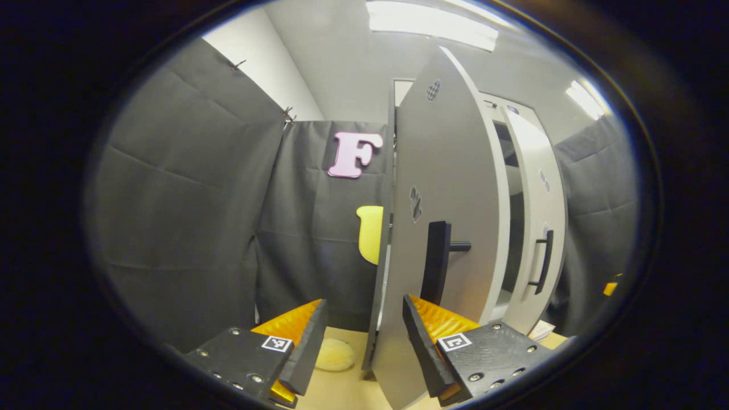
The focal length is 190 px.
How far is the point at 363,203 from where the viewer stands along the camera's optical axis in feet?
2.976

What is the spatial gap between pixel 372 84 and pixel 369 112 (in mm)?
717

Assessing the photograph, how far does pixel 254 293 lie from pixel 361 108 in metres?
3.180

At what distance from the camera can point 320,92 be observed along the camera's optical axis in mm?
2325

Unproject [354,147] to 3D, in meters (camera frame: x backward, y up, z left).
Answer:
(-1.024, 0.410, 0.059)

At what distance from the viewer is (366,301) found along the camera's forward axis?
2.603 ft

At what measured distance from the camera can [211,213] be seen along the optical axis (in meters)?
0.550

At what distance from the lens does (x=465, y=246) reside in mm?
128

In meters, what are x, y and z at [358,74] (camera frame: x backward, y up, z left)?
(-1.894, 2.127, 0.083)

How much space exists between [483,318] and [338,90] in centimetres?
312.9

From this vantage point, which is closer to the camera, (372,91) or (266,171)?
(266,171)

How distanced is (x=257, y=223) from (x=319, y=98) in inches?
108.21

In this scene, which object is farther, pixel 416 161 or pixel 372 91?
pixel 372 91

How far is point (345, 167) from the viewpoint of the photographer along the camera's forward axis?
0.981 m

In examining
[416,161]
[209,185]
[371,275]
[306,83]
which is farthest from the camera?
[306,83]

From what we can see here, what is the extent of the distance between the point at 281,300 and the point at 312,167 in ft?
2.801

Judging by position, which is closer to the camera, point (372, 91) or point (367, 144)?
point (367, 144)

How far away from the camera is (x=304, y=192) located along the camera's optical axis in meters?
0.924

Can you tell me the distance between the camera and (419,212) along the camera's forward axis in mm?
243

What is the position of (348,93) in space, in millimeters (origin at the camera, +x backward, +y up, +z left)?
(-2345, 2055, 247)

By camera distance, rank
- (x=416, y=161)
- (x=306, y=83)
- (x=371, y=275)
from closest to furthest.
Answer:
(x=416, y=161)
(x=371, y=275)
(x=306, y=83)

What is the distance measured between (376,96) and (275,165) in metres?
2.303

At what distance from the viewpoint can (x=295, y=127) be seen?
1.056m
